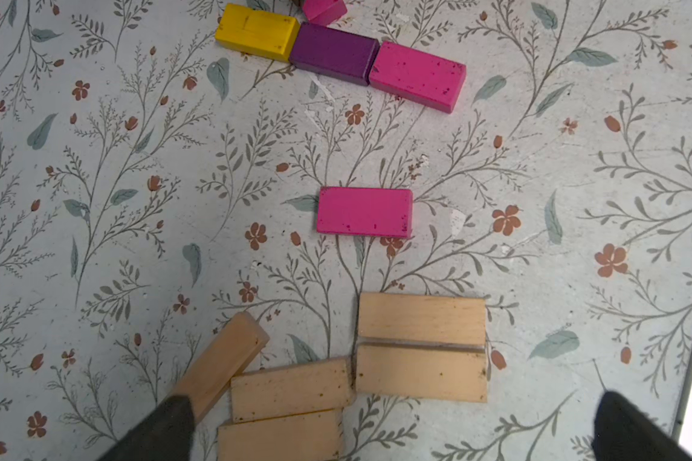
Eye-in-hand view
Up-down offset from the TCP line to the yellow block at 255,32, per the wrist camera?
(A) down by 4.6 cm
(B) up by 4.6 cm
B

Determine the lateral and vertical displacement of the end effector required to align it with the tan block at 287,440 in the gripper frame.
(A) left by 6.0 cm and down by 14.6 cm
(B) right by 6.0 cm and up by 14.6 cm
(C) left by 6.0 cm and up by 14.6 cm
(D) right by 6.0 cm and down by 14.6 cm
A

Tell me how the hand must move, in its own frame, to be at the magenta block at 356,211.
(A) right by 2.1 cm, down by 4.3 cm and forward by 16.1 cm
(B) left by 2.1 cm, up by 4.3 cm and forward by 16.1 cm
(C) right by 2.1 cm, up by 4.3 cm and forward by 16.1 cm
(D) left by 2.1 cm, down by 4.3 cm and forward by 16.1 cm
D

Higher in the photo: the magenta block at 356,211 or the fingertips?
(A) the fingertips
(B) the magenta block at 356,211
B

